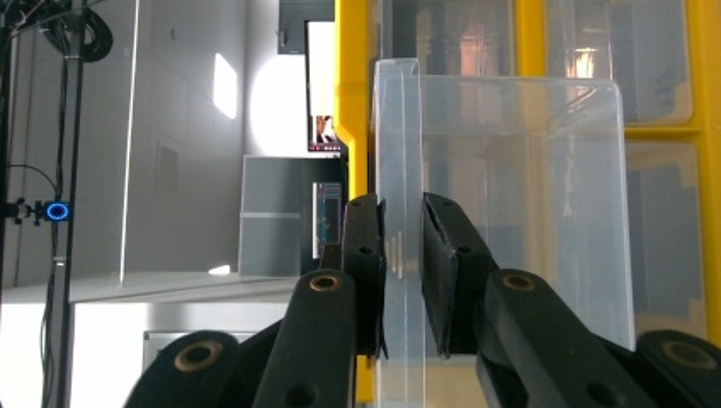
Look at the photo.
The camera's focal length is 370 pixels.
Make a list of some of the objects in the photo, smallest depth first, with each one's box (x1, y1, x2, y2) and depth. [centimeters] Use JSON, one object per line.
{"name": "camera with blue light", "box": [43, 201, 71, 223], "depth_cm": 126.1}
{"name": "black metal stand", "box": [48, 0, 87, 408], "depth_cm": 131.3}
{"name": "gray partition panel", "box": [240, 216, 301, 277], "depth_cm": 184.7}
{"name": "gray partition panel", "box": [241, 156, 301, 212], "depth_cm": 187.5}

